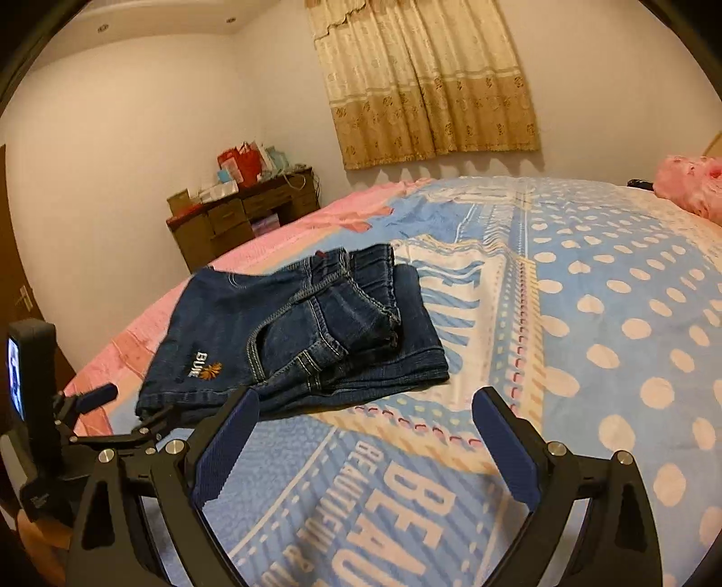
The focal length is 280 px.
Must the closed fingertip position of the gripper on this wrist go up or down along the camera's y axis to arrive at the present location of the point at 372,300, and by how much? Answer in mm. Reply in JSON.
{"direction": "up", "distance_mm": 45}

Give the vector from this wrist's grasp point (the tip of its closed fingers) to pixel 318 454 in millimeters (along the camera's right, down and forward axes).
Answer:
(-29, 53, 27)

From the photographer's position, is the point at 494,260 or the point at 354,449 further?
the point at 494,260

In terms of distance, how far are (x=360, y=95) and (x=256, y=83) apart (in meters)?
1.25

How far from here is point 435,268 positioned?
34.7 centimetres

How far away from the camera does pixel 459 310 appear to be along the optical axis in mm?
260

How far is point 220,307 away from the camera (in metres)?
0.29

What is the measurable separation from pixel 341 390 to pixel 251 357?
8.3 cm

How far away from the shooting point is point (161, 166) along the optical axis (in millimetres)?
1531

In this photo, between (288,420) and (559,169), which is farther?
(559,169)

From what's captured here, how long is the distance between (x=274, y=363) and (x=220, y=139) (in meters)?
2.66

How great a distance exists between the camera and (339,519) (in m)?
0.12

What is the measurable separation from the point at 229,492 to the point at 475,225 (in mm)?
511

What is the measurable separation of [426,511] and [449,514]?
1.2 centimetres

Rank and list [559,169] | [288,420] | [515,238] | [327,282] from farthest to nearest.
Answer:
[559,169] → [515,238] → [327,282] → [288,420]

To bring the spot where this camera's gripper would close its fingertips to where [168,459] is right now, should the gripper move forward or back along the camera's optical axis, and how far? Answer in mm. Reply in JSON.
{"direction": "back", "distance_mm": 69}

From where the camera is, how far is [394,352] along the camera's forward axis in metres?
0.20

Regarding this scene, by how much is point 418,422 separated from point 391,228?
0.43 metres

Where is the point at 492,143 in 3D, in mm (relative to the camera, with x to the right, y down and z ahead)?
(876, -1135, 1475)

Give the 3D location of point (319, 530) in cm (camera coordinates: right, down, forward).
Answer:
(-2.3, 11.6, 11.1)

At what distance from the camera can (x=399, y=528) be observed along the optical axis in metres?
0.11

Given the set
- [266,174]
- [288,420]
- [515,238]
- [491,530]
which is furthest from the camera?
[266,174]

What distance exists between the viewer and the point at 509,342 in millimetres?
207

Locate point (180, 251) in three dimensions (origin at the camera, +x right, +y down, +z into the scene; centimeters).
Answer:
(-143.3, -46.9, 179.6)

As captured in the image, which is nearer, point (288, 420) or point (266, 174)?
point (288, 420)

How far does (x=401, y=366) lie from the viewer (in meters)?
0.19

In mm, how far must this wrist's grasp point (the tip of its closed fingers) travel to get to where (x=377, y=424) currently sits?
54
